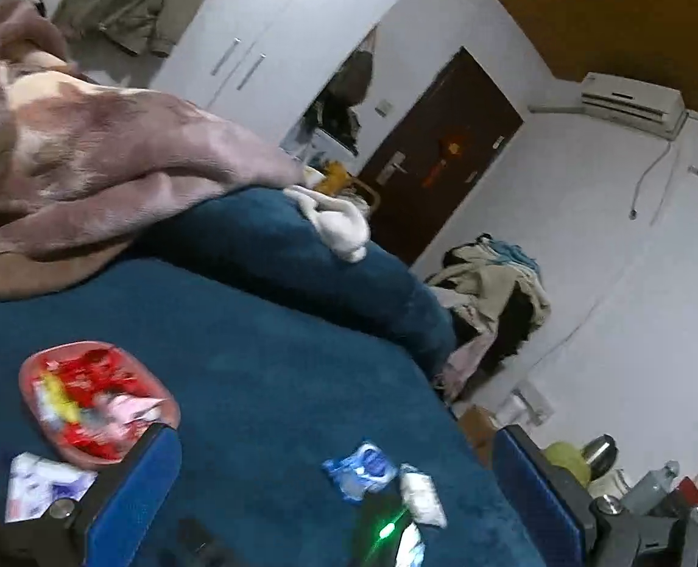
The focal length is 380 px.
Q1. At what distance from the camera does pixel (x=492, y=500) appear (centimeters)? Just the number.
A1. 52.9

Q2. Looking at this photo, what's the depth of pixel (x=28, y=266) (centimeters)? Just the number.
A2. 32.1

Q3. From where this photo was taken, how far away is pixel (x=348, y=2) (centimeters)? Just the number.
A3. 140.3

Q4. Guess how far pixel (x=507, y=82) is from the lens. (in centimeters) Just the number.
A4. 239.2

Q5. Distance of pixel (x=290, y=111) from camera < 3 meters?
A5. Yes

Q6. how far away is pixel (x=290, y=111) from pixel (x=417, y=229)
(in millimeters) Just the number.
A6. 1437

